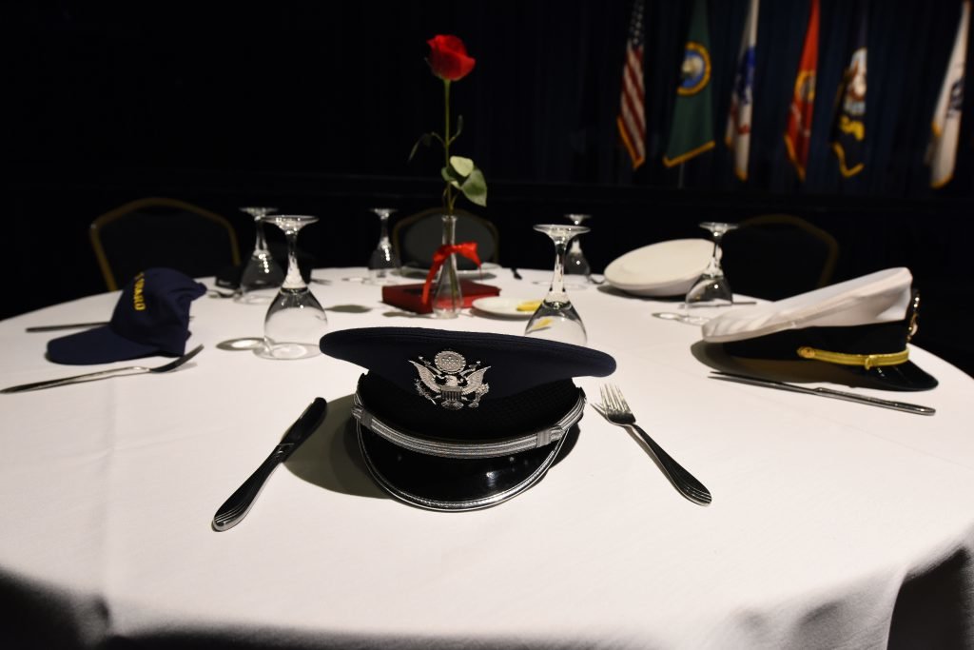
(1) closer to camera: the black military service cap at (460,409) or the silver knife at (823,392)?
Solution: The black military service cap.
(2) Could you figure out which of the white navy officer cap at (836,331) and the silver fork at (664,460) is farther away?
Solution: The white navy officer cap.
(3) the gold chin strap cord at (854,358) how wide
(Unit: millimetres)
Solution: 11 millimetres.
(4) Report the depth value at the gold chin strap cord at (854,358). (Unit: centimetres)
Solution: 75.8 centimetres.
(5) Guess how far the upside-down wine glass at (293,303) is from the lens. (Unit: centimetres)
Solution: 80.1 centimetres.
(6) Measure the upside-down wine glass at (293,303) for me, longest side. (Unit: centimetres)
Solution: 17.7 centimetres.
